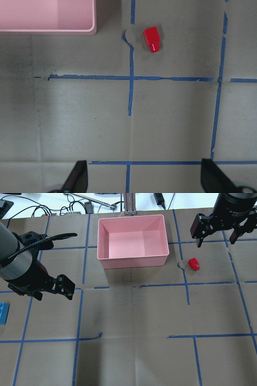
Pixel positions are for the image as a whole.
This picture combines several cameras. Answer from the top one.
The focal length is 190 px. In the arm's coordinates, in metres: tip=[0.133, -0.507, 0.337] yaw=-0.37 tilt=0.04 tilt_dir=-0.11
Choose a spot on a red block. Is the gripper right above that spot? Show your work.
Red block: pixel (152, 39)
Spot straight below the gripper: (128, 105)
Error right in the image: about 0.059 m
Error up in the image: about 0.164 m
Image right, in the arm's axes = (cos(yaw), sin(yaw)) = (cos(-0.37), sin(-0.37)) = (0.932, -0.362)
Image up, in the arm's axes = (-sin(yaw), cos(yaw)) = (0.362, 0.932)
Move = error right * image right + error up * image up = 0.059 * (0.932, -0.362) + 0.164 * (0.362, 0.932) = (0.114, 0.131) m
New position = tip + move = (0.133, -0.507) + (0.114, 0.131) = (0.247, -0.376) m
Distance to move = sqrt(0.114^2 + 0.131^2) = 0.174 m
Lined up (within 0.02 m)? 0.174 >= 0.02, so no
